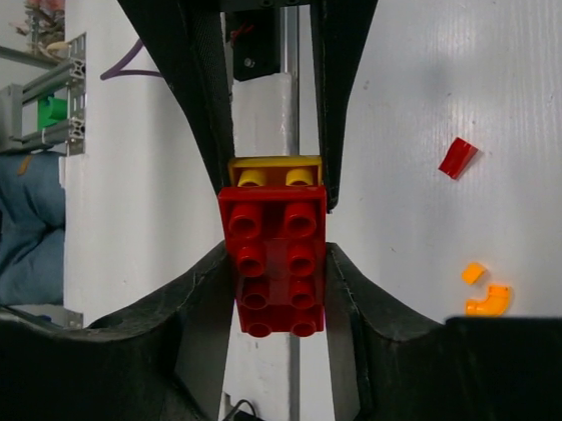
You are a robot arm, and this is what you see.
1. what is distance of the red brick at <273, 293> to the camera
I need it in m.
0.138 m
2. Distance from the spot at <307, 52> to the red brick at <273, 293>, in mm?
365 mm
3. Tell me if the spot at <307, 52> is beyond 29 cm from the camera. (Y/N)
Y
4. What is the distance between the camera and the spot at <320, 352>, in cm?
42.3 cm
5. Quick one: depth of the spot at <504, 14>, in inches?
12.2 in
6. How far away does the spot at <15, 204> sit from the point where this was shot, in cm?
88.5 cm
